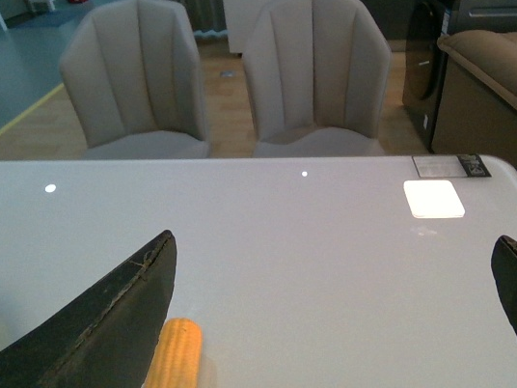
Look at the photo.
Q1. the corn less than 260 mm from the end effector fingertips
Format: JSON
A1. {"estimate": false}

